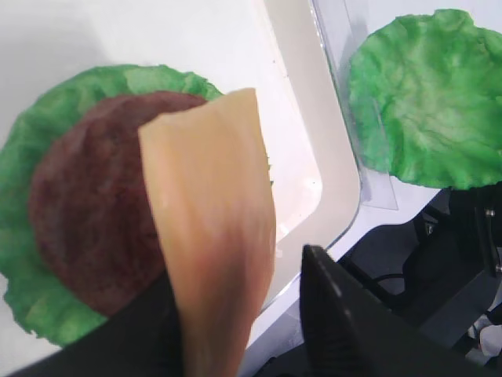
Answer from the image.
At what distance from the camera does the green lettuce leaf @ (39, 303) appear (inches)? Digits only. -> 5.5
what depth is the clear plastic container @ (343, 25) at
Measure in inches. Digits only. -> 9.0
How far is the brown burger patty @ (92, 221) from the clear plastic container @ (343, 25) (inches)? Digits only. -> 7.0
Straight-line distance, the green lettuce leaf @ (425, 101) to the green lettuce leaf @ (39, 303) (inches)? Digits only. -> 8.9
